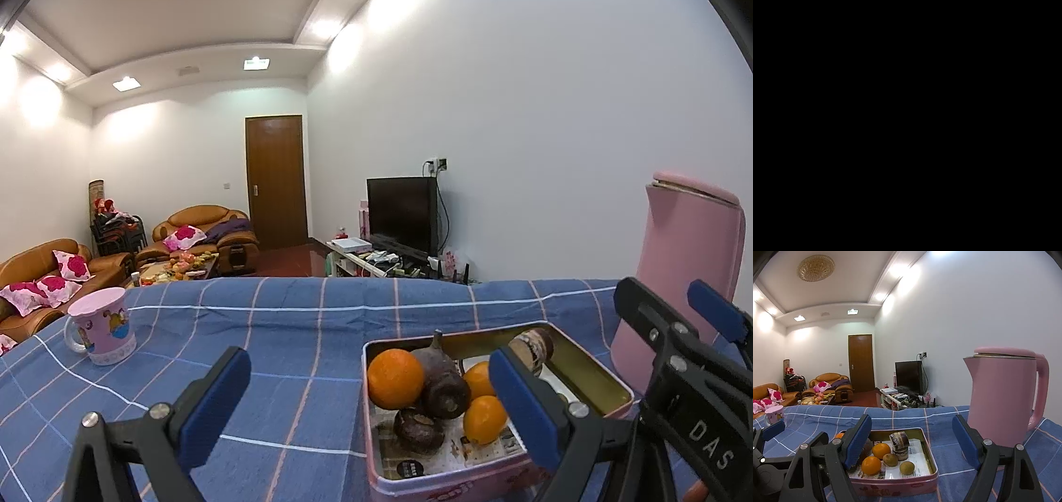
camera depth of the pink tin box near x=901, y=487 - 0.12 m
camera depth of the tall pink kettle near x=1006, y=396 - 0.13 m
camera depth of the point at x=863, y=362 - 4.29 m
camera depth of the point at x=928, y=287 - 1.43 m
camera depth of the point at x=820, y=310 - 2.75 m
